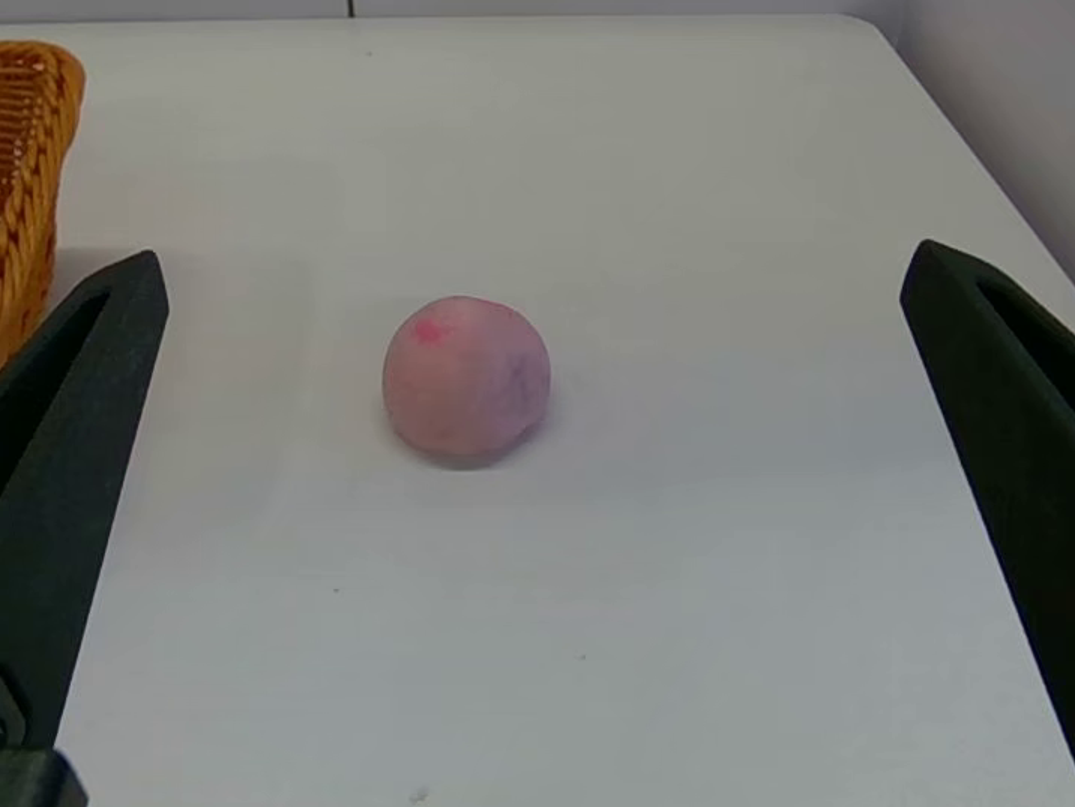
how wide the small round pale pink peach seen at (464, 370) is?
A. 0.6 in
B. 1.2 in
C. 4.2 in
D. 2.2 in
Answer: D
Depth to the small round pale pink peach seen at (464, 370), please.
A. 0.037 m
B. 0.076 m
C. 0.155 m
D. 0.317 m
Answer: D
